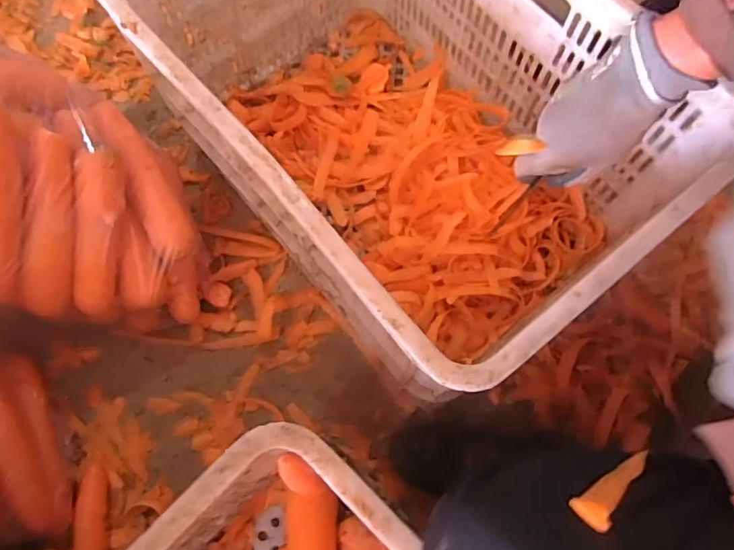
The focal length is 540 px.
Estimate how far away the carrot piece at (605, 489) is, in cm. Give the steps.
Endpoints: (571, 509), (648, 452)
Actual size ≈ 4.9 cm
Size in pixels = √((648 − 571)² + (509 − 452)²) = 96 px
Distance from the camera = focal length × actual size ÷ size in pixels = 540 × 4.9 ÷ 96 = 27.6 cm
